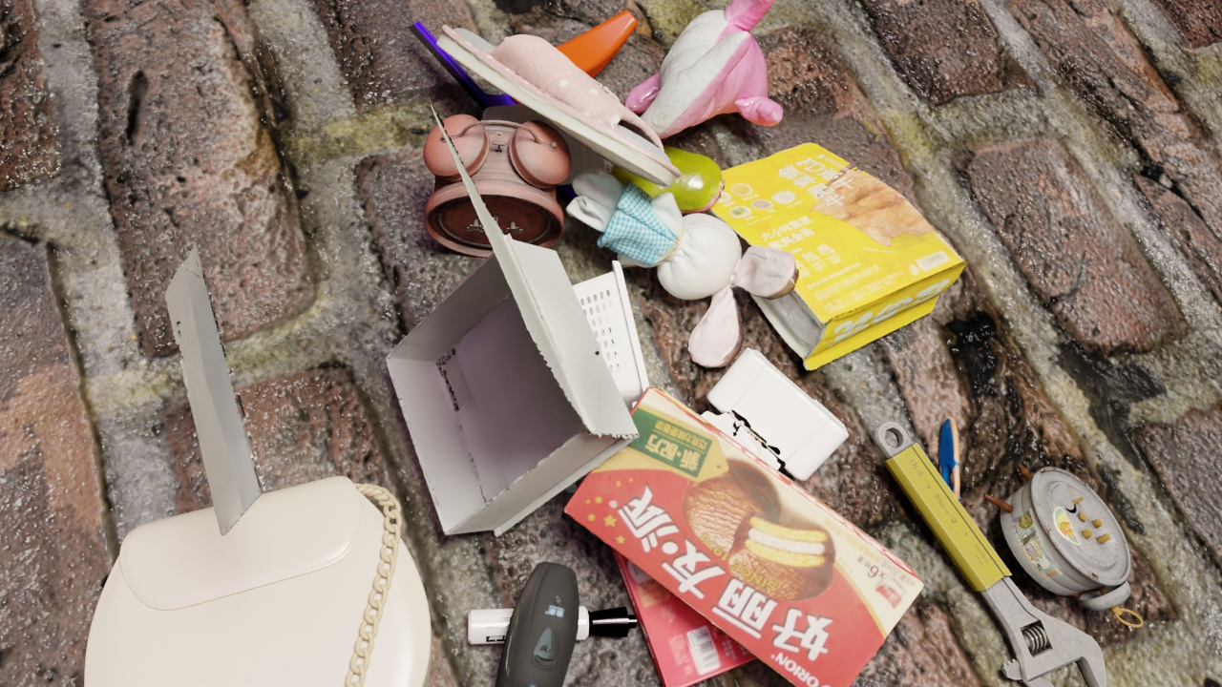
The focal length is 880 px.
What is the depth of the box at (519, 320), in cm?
56.5
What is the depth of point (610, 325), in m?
0.714
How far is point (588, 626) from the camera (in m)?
0.645
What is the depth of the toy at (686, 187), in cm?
82.6
